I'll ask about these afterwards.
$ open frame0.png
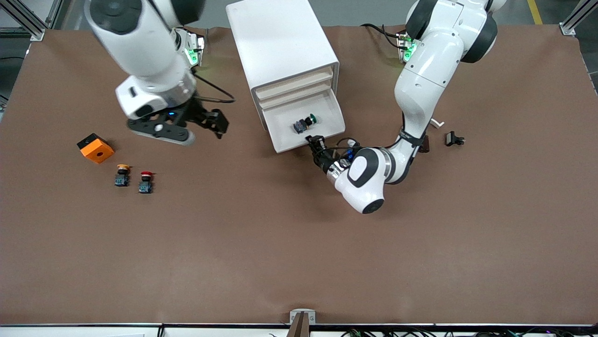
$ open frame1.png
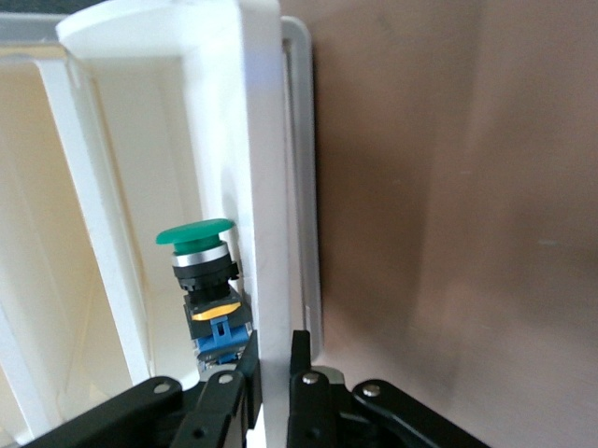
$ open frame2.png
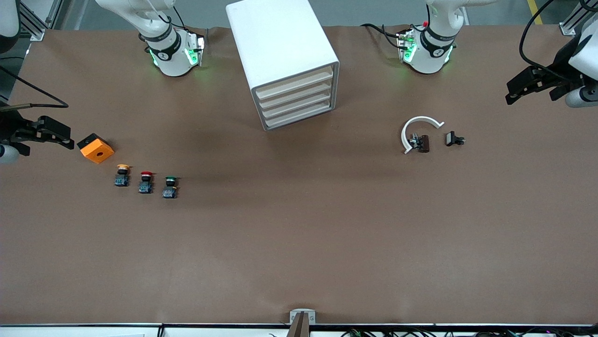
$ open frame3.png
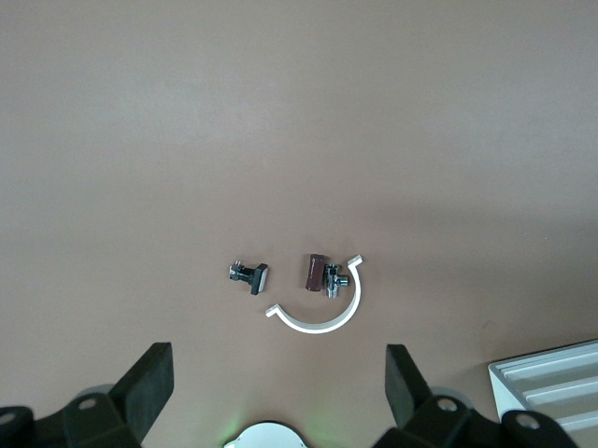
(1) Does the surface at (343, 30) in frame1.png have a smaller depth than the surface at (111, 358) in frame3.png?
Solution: Yes
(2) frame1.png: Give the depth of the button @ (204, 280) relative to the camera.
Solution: 0.189 m
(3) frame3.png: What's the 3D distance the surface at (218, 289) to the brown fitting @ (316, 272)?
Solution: 0.187 m
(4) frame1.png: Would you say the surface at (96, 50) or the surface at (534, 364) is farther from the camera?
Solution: The surface at (96, 50)
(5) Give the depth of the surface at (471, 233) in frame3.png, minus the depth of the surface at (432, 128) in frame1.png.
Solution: 0.469 m
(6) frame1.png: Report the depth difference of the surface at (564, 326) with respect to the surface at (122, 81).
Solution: -0.158 m
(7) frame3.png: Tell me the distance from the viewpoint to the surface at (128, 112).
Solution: 0.609 m
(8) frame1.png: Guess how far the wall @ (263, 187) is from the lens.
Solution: 0.126 m
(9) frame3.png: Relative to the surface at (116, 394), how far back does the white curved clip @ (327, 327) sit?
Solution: 0.542 m
